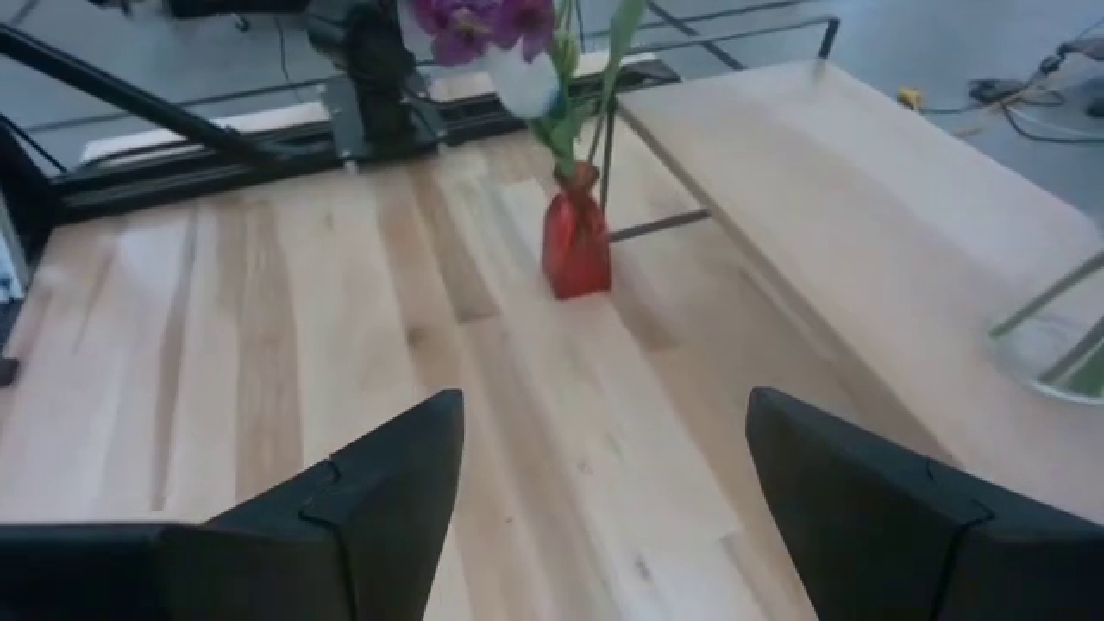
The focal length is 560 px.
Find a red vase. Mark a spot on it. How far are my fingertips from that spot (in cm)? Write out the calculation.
Where the fingertips would meet: pixel (608, 408), depth ≈ 10.9 cm
Red vase: pixel (578, 242), depth ≈ 46.0 cm
Forward = object depth - fingertip depth = 46.0 - 10.9 = 35.1 cm
Right of the fingertips ≈ 1.0 cm
Down from the fingertips ≈ -7.6 cm
Straight-line distance = sqrt(forward^2 + right^2 + down^2) = sqrt(35.1^2 + 1.0^2 + (-7.6)^2) = 35.9 cm
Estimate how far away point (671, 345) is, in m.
0.45
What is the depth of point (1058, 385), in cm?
24.1
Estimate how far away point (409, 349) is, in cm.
45.6
